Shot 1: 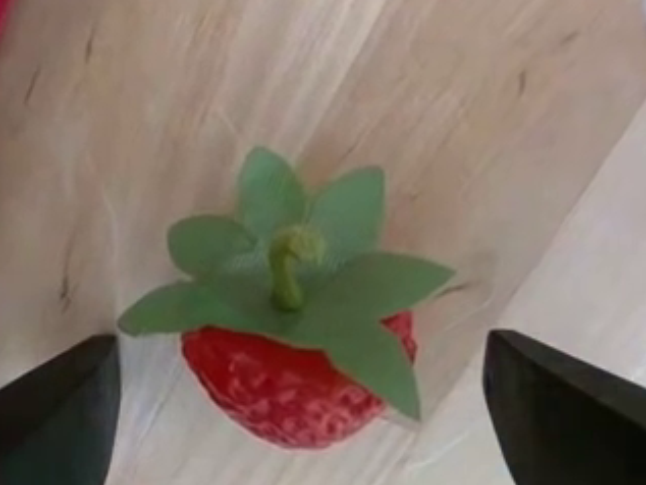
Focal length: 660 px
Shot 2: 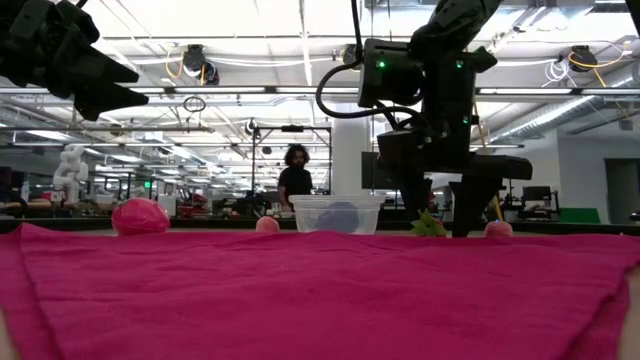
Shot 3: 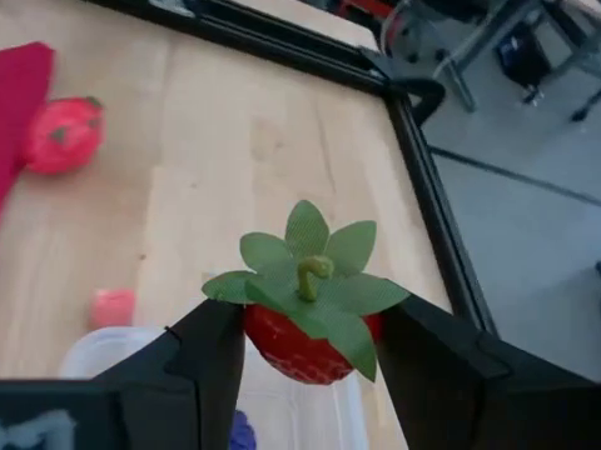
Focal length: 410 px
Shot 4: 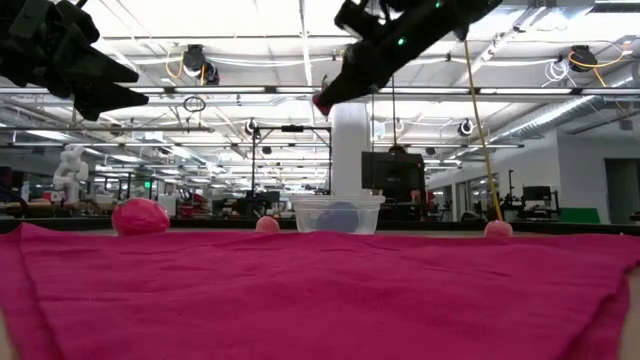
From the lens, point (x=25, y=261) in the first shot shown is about 9.9 centimetres away.
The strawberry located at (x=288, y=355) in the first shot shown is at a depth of 8.1 centimetres.
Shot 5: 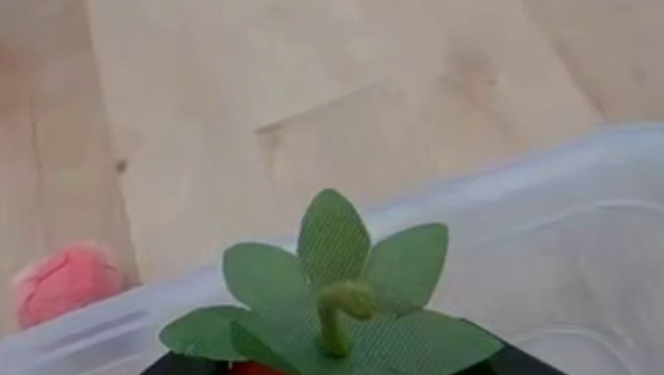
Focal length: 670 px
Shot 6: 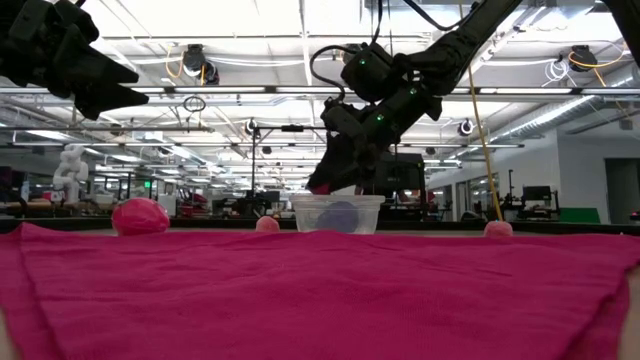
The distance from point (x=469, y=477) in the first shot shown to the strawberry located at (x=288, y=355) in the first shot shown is 7.0 centimetres.
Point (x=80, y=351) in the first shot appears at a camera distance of 9.1 centimetres.
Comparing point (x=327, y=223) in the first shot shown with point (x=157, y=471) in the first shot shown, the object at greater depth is point (x=157, y=471) in the first shot shown.
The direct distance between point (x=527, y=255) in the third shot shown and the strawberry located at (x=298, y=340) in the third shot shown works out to 233.0 centimetres.
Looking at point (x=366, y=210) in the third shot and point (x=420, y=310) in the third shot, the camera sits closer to point (x=420, y=310) in the third shot.
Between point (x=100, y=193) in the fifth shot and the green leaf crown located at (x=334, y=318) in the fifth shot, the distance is 15.0 centimetres.
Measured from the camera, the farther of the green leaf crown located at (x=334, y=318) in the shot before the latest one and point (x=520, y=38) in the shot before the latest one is point (x=520, y=38) in the shot before the latest one.
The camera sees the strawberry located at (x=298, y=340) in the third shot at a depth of 8.3 centimetres.
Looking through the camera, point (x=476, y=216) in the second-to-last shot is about 14.0 centimetres away.
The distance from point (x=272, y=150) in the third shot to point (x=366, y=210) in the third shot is 11.8 centimetres.
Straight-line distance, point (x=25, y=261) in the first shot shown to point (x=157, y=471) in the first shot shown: 4.4 centimetres.
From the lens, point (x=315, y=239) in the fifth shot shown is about 9.0 centimetres away.
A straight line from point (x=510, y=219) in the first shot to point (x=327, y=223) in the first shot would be 3.8 centimetres long.
